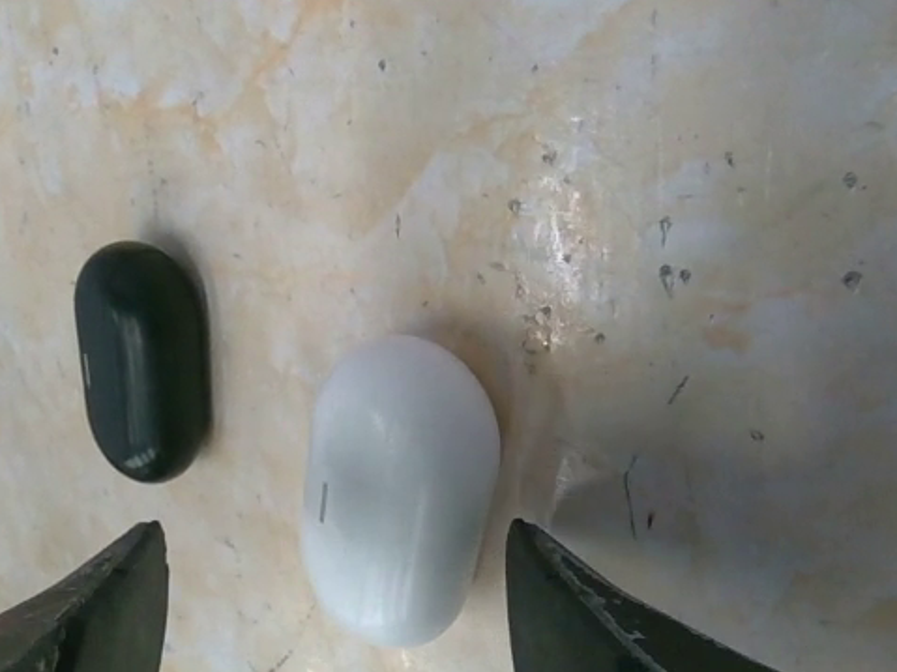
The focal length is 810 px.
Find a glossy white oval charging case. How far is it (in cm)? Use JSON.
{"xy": [403, 459], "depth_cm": 14.5}
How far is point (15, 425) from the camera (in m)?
0.339
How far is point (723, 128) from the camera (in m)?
0.110
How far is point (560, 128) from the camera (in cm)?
12.7
